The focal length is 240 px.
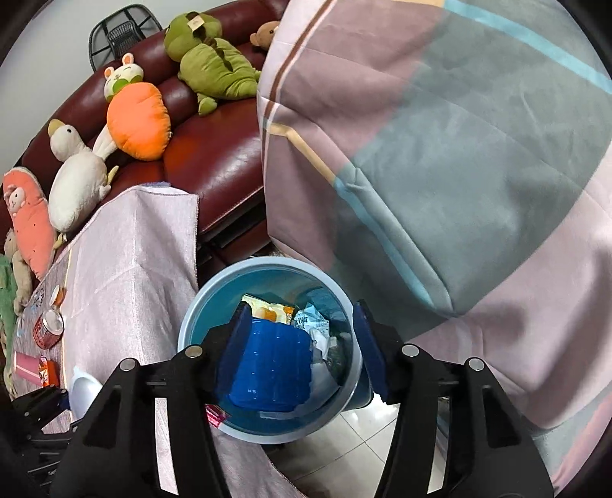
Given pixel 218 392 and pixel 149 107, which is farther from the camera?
pixel 149 107

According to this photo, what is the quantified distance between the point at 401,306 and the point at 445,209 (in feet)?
0.354

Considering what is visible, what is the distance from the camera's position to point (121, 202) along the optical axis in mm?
375

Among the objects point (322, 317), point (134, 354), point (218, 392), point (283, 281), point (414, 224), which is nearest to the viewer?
point (218, 392)

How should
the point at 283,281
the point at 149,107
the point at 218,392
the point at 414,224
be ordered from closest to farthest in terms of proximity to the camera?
the point at 218,392
the point at 414,224
the point at 283,281
the point at 149,107

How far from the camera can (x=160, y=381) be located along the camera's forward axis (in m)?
0.062

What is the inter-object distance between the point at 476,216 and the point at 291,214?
255 millimetres

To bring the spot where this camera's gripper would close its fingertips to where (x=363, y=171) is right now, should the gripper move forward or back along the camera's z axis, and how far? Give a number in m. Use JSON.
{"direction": "forward", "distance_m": 0.053}

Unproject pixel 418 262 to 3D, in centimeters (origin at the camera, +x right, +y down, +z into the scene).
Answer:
(7.9, 1.1, 14.7)

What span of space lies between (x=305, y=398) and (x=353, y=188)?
0.279 m

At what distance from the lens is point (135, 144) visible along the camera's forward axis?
59.0 cm

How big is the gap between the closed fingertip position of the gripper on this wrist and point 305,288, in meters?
0.210

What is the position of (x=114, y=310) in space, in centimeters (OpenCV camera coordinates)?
(-25.8, 8.7, 23.9)

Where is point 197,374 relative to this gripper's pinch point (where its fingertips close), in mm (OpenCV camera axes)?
(-36, 6, -64)

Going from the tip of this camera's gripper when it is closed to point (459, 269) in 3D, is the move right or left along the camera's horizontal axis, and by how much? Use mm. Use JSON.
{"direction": "right", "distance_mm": 94}

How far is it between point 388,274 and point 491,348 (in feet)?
0.361

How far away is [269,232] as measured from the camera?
38.8 cm

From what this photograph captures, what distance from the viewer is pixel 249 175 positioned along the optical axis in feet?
1.642

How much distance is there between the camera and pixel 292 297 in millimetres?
381

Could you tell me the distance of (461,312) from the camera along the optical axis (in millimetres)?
118

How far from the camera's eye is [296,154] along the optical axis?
26.6 centimetres

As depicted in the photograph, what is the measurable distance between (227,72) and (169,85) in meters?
0.319

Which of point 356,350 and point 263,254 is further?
point 263,254

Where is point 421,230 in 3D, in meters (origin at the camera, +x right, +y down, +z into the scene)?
(0.080, -0.011, 0.143)

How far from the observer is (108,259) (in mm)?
299

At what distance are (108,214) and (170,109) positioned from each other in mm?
545

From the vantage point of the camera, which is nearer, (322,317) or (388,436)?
(322,317)
